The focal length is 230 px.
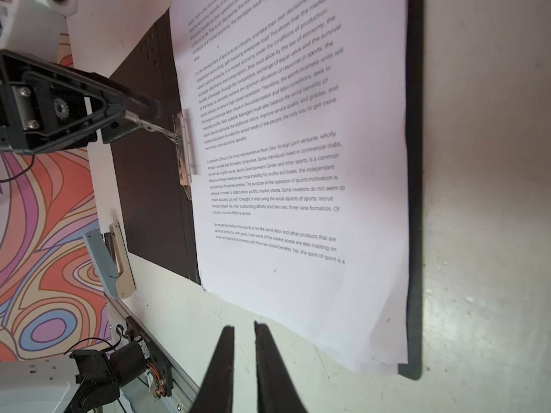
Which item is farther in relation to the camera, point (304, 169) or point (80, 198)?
point (80, 198)

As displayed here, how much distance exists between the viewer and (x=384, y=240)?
0.154 metres

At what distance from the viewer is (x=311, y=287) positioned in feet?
0.627

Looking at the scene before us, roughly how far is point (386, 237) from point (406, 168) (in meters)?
0.040

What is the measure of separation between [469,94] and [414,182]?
4.4 centimetres

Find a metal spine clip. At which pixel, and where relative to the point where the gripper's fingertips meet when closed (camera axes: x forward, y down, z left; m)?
(185, 153), offset (0.165, -0.108, 0.092)

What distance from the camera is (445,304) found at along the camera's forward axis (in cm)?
14.4

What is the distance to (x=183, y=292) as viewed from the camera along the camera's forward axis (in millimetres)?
330

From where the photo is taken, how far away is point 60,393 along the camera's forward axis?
308mm

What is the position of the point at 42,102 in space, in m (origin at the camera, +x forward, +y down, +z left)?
(0.150, -0.074, 0.176)

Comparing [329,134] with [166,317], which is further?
[166,317]

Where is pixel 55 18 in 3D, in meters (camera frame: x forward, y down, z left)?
(0.168, -0.149, 0.184)

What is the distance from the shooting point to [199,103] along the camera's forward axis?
0.766 feet

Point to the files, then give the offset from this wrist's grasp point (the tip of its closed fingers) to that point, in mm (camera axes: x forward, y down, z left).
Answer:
(299, 179), offset (87, -69, -32)

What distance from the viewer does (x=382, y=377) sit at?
0.172 metres

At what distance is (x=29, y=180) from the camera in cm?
48.4

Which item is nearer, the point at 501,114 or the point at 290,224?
the point at 501,114

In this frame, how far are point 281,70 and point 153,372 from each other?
54.3cm

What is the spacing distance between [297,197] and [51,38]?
240 millimetres
